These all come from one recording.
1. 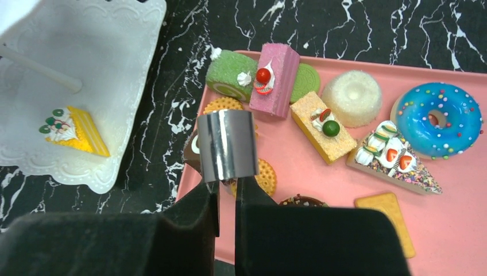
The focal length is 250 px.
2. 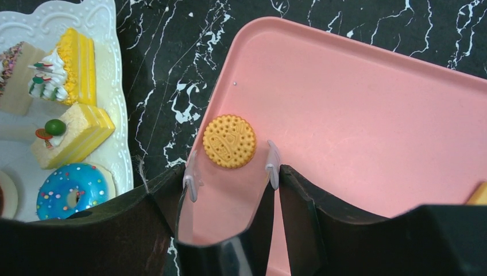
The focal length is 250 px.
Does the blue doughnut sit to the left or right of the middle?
Left

